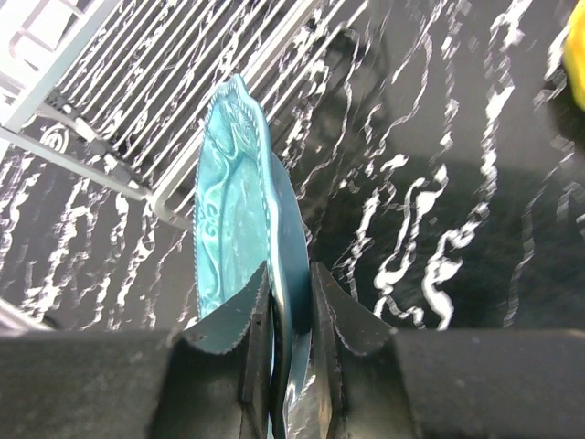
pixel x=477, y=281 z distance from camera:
28.4 cm
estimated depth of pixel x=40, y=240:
50.3 cm
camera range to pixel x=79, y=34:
22.2 cm
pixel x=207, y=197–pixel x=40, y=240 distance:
41.6 cm
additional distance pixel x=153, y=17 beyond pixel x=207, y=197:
31.9 cm
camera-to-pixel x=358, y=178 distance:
34.6 cm
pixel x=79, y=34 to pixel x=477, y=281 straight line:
33.2 cm
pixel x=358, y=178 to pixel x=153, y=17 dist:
43.9 cm
